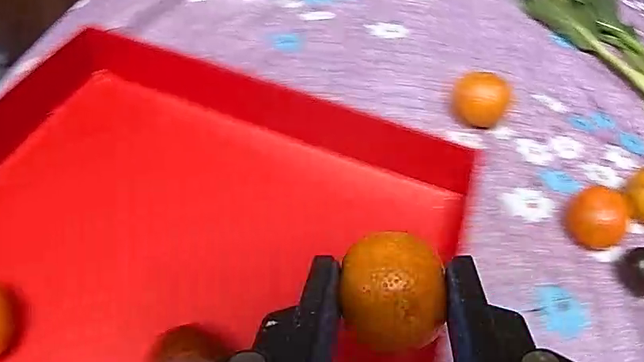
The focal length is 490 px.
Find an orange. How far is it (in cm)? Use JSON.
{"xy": [392, 293], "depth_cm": 10.7}
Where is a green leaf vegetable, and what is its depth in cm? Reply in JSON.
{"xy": [581, 15], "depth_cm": 39.2}
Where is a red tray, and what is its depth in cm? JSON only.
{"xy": [142, 190], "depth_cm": 21.3}
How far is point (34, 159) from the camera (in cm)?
20.2
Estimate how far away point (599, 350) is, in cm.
19.1
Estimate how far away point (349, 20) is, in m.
0.357
